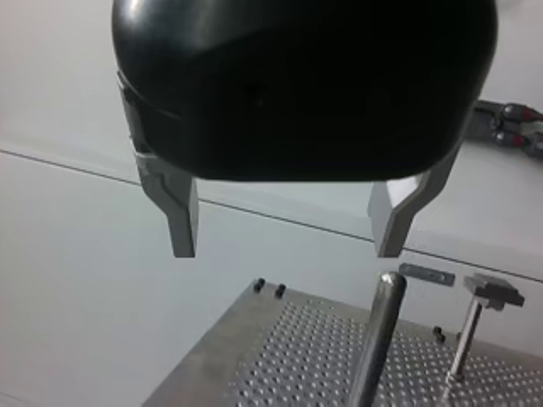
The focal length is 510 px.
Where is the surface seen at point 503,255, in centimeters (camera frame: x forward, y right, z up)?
(122.9, 53.9, -12.1)

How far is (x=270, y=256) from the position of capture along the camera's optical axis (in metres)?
1.21

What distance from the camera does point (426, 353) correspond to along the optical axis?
59.5cm

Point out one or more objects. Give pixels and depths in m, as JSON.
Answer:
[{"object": "upright round metal post", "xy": [377, 338], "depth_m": 0.224}, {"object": "flat-headed post", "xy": [494, 290], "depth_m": 0.479}]

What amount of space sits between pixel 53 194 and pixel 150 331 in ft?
1.39

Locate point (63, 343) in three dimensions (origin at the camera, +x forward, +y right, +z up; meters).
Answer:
(1.322, -0.545, -0.367)

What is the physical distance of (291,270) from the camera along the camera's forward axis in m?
1.20

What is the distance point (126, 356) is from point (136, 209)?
384 mm

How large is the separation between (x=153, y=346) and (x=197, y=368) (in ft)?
2.98

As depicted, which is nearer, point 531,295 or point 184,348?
point 531,295

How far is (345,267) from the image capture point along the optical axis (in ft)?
3.87

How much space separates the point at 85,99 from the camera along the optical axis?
1.49m

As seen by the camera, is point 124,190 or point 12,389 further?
point 12,389

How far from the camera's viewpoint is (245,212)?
3.950 feet

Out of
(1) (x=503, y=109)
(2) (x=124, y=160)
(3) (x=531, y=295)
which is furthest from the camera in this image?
(2) (x=124, y=160)

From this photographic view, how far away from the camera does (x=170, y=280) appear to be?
4.099ft

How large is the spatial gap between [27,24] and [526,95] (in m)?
1.38

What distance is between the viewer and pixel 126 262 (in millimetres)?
1264
